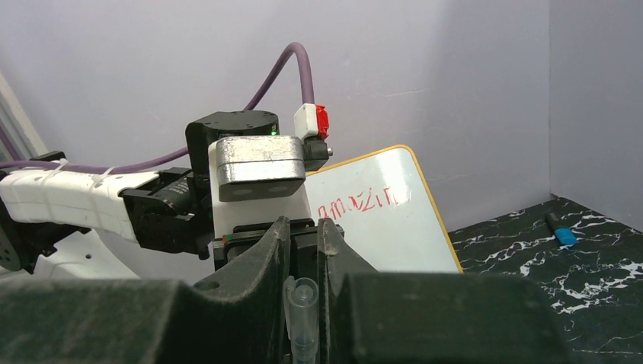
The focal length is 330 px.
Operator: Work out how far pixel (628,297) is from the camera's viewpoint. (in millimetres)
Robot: 481 mm
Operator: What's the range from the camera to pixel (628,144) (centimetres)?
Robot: 58.4 cm
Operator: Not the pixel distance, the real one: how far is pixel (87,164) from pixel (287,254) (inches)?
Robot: 26.3 in
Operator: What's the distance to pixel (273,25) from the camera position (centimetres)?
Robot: 59.4 cm
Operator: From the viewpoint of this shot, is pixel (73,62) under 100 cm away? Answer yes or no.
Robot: yes
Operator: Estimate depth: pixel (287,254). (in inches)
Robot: 4.7 in
